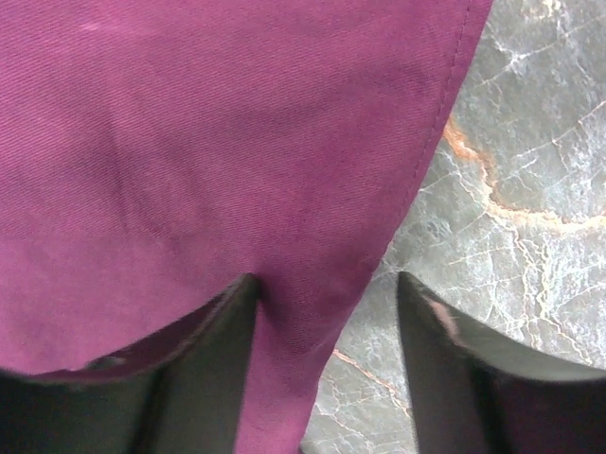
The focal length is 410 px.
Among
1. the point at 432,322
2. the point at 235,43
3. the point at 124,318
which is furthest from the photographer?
the point at 124,318

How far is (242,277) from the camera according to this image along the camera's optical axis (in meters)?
0.135

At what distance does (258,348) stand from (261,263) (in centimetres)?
4.1

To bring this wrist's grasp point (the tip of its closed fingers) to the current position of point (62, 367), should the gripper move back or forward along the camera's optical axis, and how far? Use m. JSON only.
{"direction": "forward", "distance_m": 0.025}

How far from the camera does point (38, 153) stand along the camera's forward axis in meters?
0.132

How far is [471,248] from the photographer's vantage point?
14.1cm

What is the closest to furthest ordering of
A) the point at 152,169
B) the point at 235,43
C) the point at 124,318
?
the point at 235,43 → the point at 152,169 → the point at 124,318

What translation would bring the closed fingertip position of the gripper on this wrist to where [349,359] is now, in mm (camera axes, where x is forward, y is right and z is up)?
(32, 13, -40)

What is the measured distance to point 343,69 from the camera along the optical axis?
11.2cm

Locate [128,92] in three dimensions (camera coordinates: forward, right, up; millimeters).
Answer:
(123, -51, 39)

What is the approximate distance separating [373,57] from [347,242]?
5.9 centimetres

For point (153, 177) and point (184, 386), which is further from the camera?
point (153, 177)

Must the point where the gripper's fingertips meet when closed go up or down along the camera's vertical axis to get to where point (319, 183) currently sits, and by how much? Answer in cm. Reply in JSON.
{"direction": "up", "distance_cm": 3.3}

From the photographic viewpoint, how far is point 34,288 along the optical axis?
0.515ft

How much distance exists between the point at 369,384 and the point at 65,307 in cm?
13.1

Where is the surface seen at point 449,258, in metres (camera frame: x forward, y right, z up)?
(0.145, 0.053, -0.012)

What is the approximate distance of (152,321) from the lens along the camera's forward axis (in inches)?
6.46

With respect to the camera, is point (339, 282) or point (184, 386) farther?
point (339, 282)

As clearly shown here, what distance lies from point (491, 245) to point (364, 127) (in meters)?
0.063

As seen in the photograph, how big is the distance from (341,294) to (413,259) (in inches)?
1.16

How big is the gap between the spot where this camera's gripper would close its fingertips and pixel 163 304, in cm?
6.3

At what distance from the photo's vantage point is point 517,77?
109 millimetres

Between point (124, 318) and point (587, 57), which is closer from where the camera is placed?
point (587, 57)

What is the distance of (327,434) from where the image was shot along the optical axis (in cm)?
21.4

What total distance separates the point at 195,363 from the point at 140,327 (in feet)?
0.334

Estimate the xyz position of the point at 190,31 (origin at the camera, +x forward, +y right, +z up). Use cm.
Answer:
(11.3, -3.0, 5.3)

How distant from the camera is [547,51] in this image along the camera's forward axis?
0.105 m
